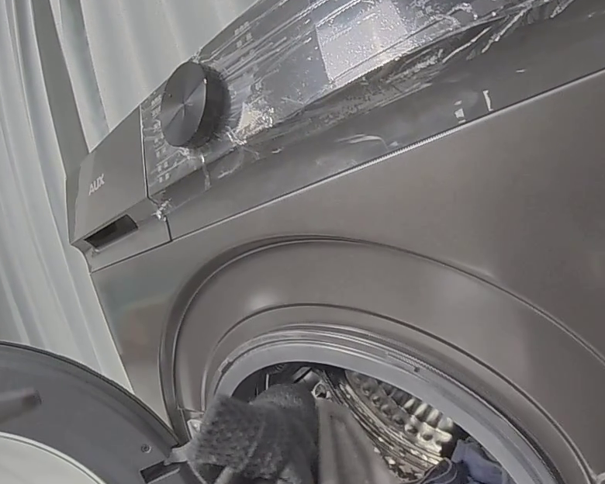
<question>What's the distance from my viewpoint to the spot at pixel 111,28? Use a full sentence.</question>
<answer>Measured from the camera, the spot at pixel 111,28 is 112.5 centimeters away.</answer>
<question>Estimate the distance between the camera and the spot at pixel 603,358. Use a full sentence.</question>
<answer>Seen from the camera, the spot at pixel 603,358 lies at a depth of 16.0 centimeters.</answer>
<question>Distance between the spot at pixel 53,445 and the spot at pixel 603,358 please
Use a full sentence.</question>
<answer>The 3D distance between the spot at pixel 53,445 and the spot at pixel 603,358 comes to 43.8 centimeters.</answer>
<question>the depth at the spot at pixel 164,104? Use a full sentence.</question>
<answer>The camera depth at the spot at pixel 164,104 is 26.5 centimeters.</answer>
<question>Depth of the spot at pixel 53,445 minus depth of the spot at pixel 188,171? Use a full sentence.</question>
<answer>From the viewpoint, the spot at pixel 53,445 is farther than the spot at pixel 188,171 by approximately 6.1 centimeters.</answer>
